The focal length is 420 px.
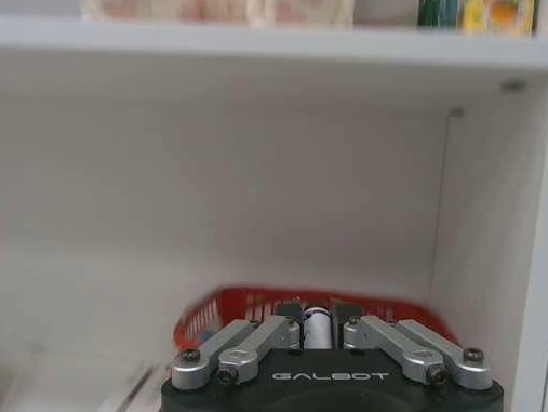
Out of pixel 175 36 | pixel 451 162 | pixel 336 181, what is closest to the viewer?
pixel 175 36

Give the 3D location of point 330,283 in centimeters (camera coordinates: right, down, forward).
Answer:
(6.7, 9.3, 50.3)

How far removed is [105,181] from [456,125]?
41.2 centimetres

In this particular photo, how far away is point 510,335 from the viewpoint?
0.867 ft

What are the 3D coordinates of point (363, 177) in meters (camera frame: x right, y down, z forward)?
(0.104, -0.032, 0.486)

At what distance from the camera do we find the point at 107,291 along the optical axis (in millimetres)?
548

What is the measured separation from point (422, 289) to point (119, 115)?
416 mm

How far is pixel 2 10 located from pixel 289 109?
14.57 inches

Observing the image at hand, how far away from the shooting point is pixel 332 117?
0.485 metres

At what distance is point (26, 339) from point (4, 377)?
105mm

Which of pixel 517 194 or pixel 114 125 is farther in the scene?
pixel 114 125

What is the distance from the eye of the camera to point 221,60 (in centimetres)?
27.3

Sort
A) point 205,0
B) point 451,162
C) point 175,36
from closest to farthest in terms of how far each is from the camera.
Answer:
point 175,36 < point 205,0 < point 451,162

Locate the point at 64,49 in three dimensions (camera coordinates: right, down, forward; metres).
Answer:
(-0.133, -0.099, 0.276)

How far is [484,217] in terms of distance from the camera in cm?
32.9

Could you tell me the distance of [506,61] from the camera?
0.236 m

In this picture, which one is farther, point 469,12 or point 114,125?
point 114,125

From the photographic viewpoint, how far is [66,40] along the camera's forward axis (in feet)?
0.894

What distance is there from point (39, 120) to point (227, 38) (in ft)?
1.260

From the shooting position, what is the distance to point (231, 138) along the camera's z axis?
0.504 metres

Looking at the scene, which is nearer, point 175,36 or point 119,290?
point 175,36

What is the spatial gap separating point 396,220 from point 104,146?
0.362 metres

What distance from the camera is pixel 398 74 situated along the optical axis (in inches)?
10.82
